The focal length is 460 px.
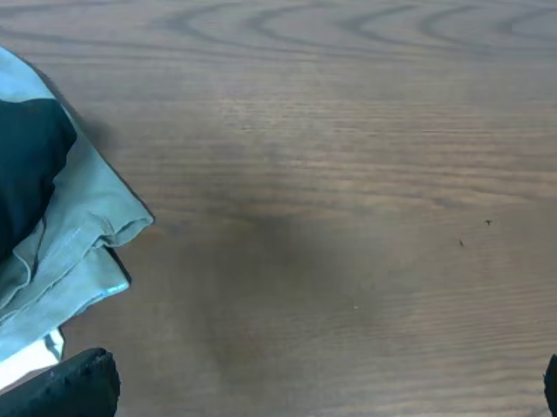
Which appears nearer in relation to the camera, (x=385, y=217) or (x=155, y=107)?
(x=385, y=217)

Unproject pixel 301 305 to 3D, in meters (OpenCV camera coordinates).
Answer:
(0.019, 0.077, 0.368)

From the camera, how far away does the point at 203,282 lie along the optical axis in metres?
0.375

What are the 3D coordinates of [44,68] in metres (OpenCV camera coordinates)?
(-0.227, -0.137, 0.477)

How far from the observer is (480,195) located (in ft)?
1.384

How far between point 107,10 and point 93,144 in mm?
180

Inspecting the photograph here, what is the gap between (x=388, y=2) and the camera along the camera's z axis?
55.1 cm

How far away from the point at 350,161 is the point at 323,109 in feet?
0.221

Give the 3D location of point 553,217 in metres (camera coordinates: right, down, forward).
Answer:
(0.265, 0.009, 0.412)

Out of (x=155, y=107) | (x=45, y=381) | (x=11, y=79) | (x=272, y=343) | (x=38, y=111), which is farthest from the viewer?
(x=155, y=107)

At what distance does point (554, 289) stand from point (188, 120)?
0.372 m

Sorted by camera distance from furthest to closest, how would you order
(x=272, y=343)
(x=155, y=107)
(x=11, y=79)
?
(x=155, y=107) > (x=11, y=79) > (x=272, y=343)

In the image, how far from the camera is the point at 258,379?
0.340 metres

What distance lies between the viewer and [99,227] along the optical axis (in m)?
0.365

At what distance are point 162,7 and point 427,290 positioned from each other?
0.416 metres

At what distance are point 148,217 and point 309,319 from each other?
0.510 feet

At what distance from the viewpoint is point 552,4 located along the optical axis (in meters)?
0.567

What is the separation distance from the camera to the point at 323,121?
458 millimetres

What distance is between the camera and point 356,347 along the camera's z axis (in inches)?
13.87

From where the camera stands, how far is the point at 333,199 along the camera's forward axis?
1.361ft

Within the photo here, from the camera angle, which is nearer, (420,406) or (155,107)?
(420,406)

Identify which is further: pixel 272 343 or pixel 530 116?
pixel 530 116

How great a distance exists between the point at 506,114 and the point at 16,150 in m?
0.447
